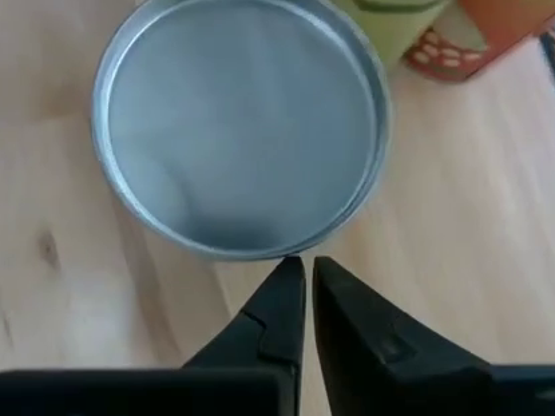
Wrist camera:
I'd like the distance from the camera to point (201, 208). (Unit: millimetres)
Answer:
118 mm
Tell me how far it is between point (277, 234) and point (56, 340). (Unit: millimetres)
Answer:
159 mm
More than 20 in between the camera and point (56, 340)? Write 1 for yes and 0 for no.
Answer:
0
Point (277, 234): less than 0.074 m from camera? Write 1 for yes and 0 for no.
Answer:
0
